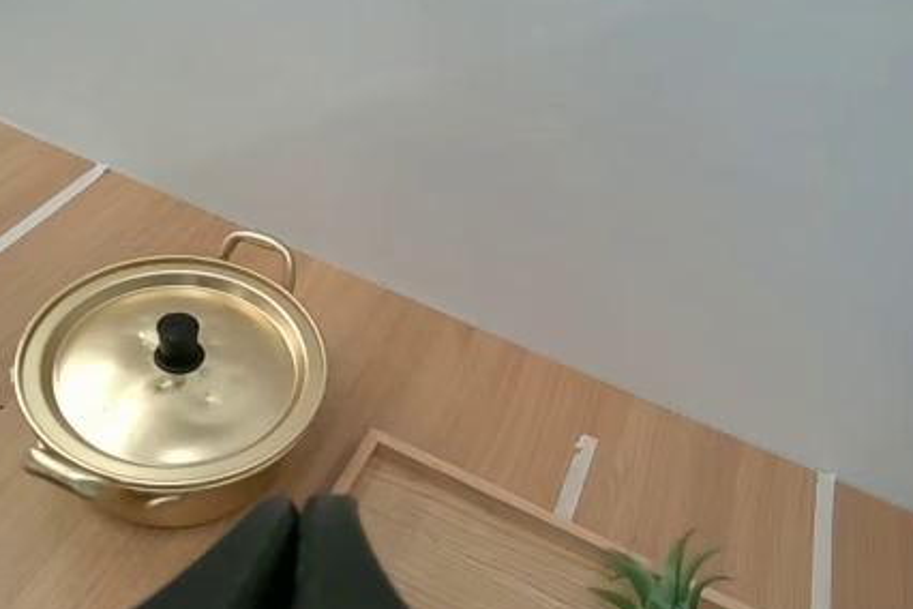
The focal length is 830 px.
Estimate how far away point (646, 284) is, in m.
0.55
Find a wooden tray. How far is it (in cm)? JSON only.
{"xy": [491, 573], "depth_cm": 47.7}
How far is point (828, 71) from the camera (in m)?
0.43
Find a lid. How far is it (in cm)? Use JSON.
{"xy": [172, 372], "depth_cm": 45.8}
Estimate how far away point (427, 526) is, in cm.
49.2
